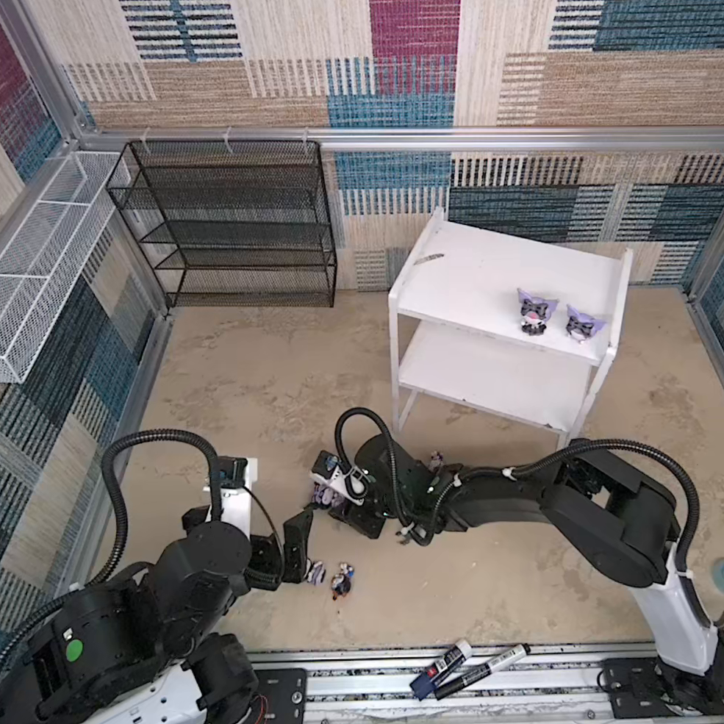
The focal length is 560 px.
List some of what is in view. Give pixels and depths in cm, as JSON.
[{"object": "purple hood Kuromi figure", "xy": [579, 326], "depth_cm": 68.0}, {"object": "black wire mesh shelf", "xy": [223, 232], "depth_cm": 114.0}]
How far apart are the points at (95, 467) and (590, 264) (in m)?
0.919
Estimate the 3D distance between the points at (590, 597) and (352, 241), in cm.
78.8
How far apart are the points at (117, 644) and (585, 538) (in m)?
0.413
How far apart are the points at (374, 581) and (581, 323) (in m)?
0.492
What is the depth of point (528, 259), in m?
0.816
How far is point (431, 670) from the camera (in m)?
0.756
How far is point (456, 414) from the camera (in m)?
1.038
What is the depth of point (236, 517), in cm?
58.5
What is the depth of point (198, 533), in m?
0.484
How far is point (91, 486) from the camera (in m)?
0.995
